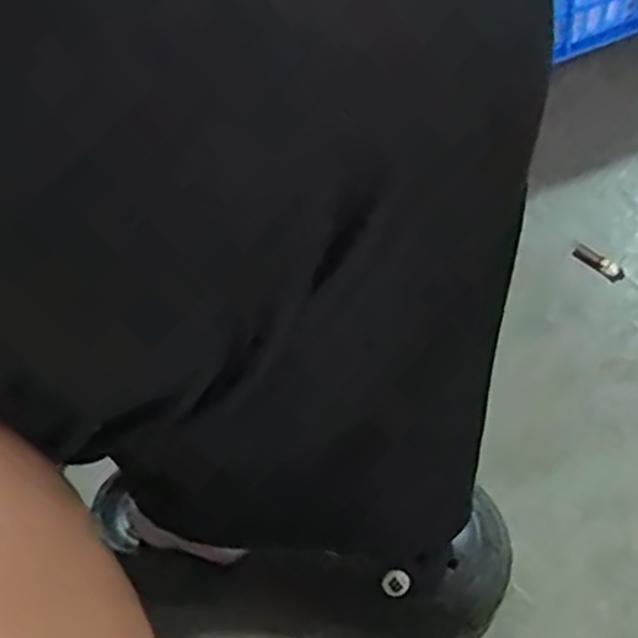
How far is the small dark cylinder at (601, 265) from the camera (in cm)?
61.5
